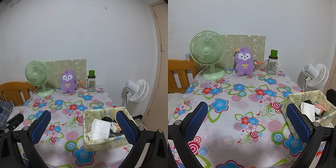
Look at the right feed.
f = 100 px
Quick check: width of the purple plush toy @ (244, 63)?
=> 126 mm
Can you tell me which is farther away, the green desk fan @ (208, 54) or the green lid @ (274, 53)?
=> the green lid
